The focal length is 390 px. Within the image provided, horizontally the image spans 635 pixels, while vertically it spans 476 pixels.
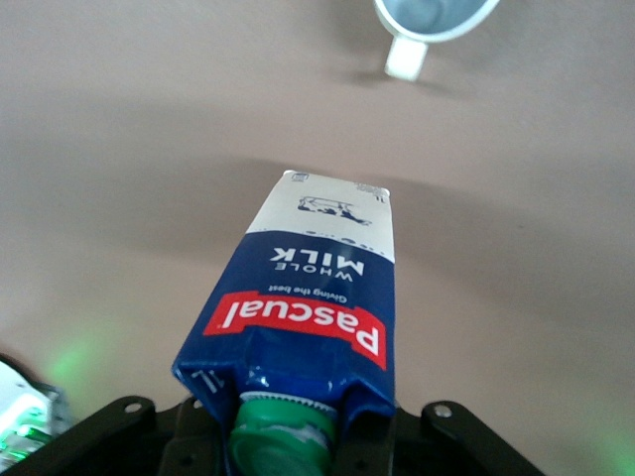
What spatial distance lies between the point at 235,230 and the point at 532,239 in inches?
12.07

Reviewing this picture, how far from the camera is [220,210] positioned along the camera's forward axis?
411mm

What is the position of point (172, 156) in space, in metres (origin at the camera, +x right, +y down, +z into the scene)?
(-0.152, -0.088, 0.393)

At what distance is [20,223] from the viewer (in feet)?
1.475

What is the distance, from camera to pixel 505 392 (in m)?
0.464

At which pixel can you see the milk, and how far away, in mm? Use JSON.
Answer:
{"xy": [309, 306], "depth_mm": 115}

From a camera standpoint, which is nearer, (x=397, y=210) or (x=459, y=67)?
(x=459, y=67)

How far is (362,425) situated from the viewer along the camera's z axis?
0.321 ft

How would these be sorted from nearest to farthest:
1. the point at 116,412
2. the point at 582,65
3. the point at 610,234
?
1. the point at 116,412
2. the point at 582,65
3. the point at 610,234

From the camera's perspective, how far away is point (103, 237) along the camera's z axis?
44.3 cm

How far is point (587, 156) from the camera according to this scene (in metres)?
0.345

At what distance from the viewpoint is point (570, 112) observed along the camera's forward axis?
1.091 feet

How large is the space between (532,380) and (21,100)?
638 millimetres

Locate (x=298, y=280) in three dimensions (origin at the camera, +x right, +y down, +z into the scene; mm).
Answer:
(-7, 12, 126)

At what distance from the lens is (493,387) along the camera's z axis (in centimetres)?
46.2

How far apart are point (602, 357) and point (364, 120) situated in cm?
37.4

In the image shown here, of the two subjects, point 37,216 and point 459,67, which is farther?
point 37,216

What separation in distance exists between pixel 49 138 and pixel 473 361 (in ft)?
1.743
